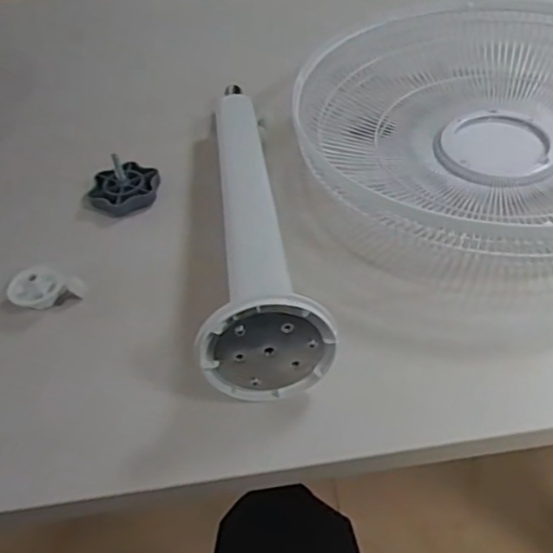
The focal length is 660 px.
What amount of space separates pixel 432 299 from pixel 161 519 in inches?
31.93

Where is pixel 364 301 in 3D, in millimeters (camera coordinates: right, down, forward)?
(80, 23, 597)

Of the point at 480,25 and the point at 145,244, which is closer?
the point at 145,244

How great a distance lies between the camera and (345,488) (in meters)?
1.296

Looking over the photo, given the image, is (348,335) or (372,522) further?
(372,522)

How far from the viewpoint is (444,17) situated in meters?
0.859

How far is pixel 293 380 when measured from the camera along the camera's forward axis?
20.80 inches

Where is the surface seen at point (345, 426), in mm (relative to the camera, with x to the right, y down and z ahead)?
(56, 120, 525)

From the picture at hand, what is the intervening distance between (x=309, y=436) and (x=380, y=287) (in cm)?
16.1

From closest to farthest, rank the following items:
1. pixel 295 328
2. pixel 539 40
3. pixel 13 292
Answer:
pixel 295 328
pixel 13 292
pixel 539 40

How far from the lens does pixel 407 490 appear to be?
50.53 inches

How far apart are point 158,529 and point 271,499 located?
59.1 cm

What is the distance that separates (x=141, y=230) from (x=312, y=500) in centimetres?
34.2

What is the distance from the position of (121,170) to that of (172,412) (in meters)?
0.315

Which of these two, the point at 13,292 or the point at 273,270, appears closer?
the point at 273,270

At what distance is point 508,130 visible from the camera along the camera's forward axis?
74.5 centimetres

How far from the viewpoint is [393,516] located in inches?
50.19

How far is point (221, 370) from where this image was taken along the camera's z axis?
1.688 ft

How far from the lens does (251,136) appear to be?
76.6cm

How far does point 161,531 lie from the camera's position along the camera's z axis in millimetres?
1214

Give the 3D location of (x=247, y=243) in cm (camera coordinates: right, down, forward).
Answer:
(-2.5, -2.9, 59.2)

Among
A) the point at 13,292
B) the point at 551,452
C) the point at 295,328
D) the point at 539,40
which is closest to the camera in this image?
the point at 295,328

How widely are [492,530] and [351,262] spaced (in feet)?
2.751
